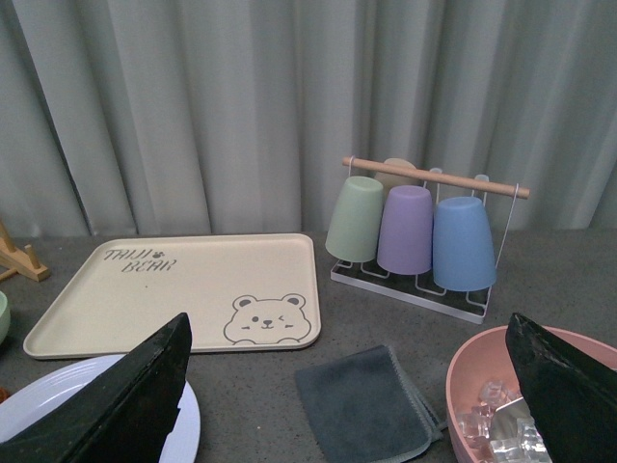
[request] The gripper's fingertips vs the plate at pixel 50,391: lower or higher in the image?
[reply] higher
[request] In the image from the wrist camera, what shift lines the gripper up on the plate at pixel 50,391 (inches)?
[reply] 11.3 left and 11.0 down
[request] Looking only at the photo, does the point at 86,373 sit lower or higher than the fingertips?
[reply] lower
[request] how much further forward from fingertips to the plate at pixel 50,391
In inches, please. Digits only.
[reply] 7.6
